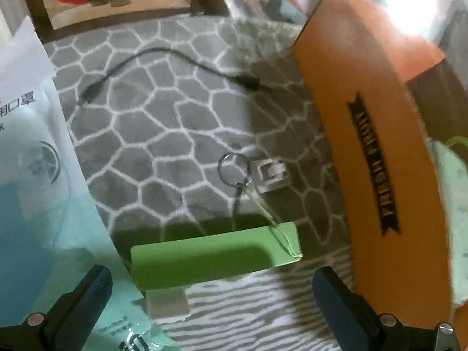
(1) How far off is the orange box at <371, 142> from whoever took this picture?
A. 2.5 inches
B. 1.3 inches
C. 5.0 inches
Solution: C
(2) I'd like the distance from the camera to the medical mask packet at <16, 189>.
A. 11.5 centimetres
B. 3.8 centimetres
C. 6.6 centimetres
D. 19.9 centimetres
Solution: A
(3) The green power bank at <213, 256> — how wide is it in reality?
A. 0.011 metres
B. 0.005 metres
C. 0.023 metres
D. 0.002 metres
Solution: C
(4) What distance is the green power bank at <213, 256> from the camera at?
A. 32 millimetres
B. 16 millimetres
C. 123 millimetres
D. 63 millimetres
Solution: C
